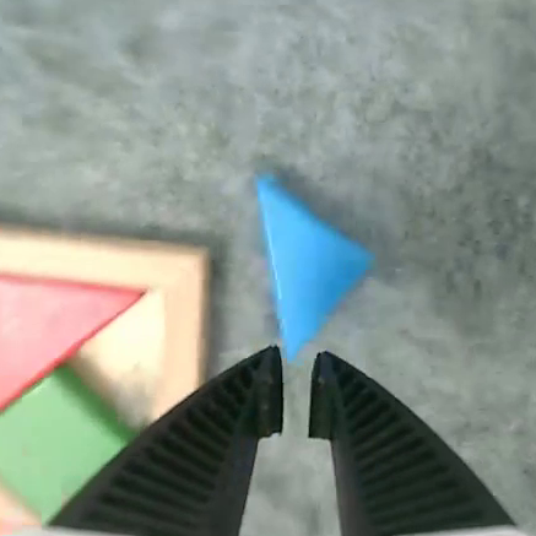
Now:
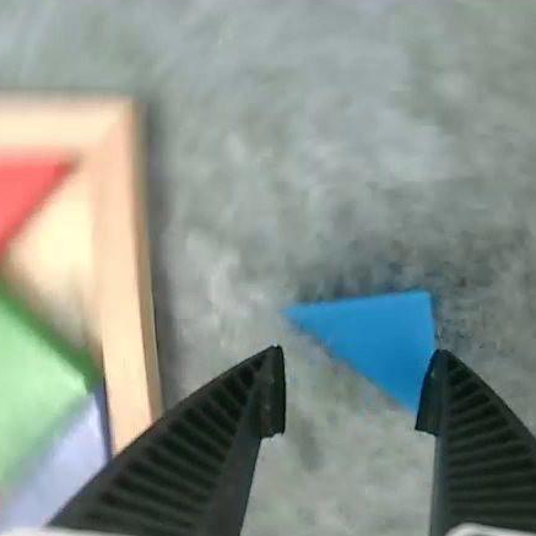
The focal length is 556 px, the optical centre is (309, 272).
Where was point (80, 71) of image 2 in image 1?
[166, 211]
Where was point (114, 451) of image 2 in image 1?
hidden
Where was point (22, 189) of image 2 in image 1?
[109, 315]
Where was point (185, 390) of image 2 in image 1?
hidden
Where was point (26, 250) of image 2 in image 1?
[102, 352]
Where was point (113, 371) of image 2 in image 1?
hidden
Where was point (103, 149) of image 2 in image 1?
[183, 293]
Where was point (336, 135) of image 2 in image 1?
[379, 294]
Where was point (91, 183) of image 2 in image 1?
[168, 318]
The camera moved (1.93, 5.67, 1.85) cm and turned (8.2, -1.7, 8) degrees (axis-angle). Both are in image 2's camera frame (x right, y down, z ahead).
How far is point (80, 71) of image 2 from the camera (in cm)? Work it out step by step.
Match in image 1: (166, 211)
Lens distortion: small
Corrected for the turn = (166, 211) rotated by (-8.2, 1.7, -8) degrees = (182, 310)
Disparity in y = 310 − 71 = 239 px
Pixels from centre = 310 − 272 = 38 px
Depth = (focal length × move down − pixels from centre × move ahead) / disparity = (556 × 5.67 − 38 × 1.85) / 239 = (3152.52 − 70.3) / 239 = 3082.22 / 239 = 12.9 cm
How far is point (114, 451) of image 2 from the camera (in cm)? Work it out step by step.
Match in image 1: hidden, so can't triangulate
Estimated depth ≈ 13.3 cm
